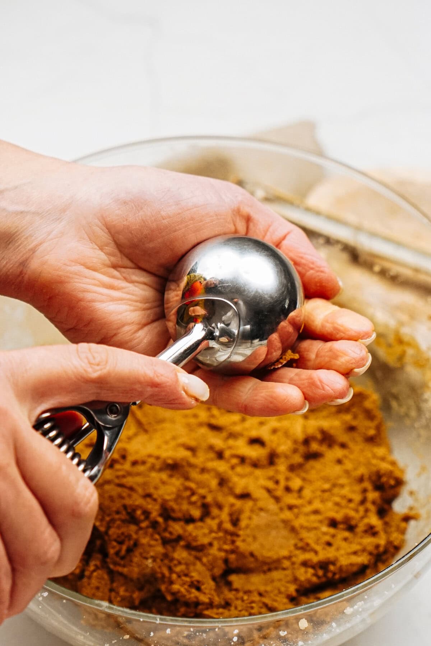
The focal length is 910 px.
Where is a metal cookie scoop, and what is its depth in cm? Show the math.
Position in the image: (207, 329)
Opposite edges: (65, 453), (286, 259)
Apparent size = √((286 − 65)² + (453 − 259)²) = 294 px
Actual size ≈ 10.8 cm
Distance from the camera = focal length × actual size / apparent size = 910 × 10.8 / 294 = 33.4 cm
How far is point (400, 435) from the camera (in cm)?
39.7
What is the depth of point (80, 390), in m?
0.276
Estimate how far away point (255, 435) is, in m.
0.385
